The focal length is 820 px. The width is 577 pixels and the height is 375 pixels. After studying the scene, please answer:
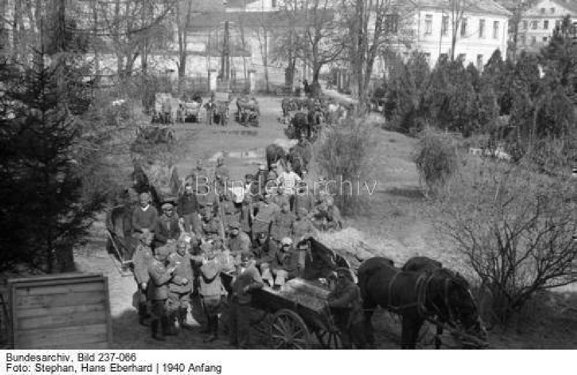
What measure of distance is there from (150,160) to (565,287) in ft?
25.8

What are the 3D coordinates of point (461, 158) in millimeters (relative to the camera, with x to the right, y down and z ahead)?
(4126, -702, 19594)

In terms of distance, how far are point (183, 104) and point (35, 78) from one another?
20473 millimetres

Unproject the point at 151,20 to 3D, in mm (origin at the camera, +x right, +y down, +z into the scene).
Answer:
(-3252, -3958, 19484)

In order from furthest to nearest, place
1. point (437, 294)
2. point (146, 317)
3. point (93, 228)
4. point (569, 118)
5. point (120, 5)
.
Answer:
1. point (569, 118)
2. point (120, 5)
3. point (93, 228)
4. point (146, 317)
5. point (437, 294)

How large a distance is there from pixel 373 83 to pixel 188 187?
3669 centimetres

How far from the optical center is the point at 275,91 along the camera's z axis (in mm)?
50594

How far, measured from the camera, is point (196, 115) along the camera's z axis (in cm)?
3241

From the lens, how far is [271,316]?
32.9 ft

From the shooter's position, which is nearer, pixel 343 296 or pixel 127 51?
pixel 343 296

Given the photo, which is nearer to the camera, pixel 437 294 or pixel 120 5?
pixel 437 294

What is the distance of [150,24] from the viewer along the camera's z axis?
17891mm

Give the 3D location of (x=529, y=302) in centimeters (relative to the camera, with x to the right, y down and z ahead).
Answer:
(352, 169, 1202)

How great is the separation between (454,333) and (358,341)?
1.15m

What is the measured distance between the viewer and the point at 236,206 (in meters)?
16.1

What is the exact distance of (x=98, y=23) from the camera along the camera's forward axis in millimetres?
17031

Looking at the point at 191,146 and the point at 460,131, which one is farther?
the point at 460,131

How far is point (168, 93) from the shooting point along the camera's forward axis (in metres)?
24.3

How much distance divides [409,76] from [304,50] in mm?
16282

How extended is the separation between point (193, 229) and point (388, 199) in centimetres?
758

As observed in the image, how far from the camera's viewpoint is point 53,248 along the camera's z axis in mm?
11750

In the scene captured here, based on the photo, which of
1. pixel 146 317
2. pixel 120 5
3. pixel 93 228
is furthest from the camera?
pixel 120 5

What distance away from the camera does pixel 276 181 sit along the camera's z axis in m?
16.3
